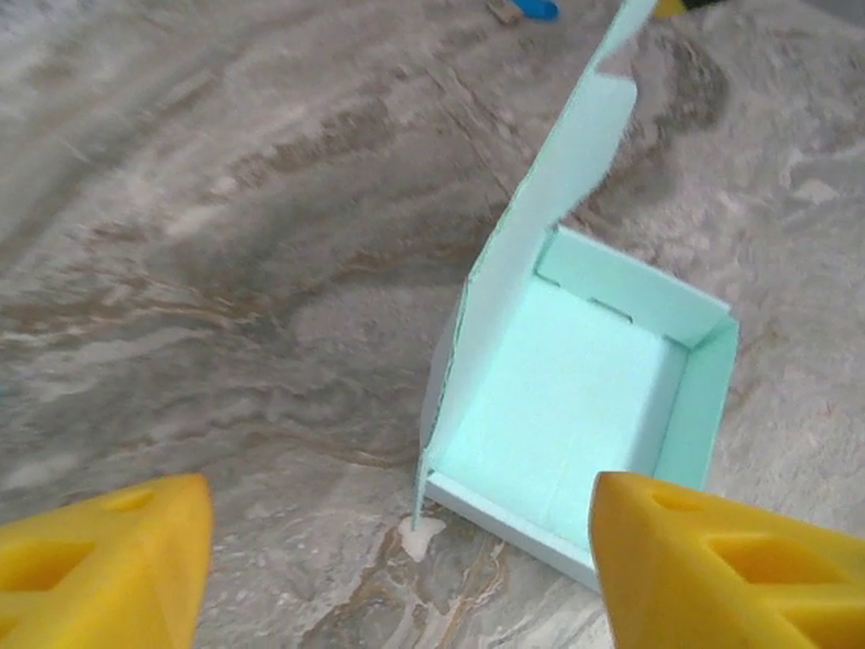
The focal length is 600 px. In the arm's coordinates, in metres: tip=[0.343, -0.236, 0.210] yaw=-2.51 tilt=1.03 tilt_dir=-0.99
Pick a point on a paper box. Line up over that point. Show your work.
Paper box: at (580, 407)
Where the gripper would land: (367, 613)
Gap right in the picture ≈ 0.110 m
Gap up in the picture ≈ 0.097 m
Picture right, in the arm's axes = (cos(yaw), sin(yaw)) = (cos(-2.51), sin(-2.51)) = (-0.807, -0.590)
Picture up, in the arm's axes = (-sin(yaw), cos(yaw)) = (0.590, -0.807)
Move = gap right × picture right + gap up × picture up = 0.110 × (-0.807, -0.590) + 0.097 × (0.590, -0.807) = (-0.032, -0.143) m
New position = tip + move = (0.343, -0.236) + (-0.032, -0.143) = (0.311, -0.379) m
Length of the move = √((-0.032)² + (-0.143)²) = 0.147 m
Lined up to begin with (within 0.02 m)? 0.147 ≥ 0.02, so no
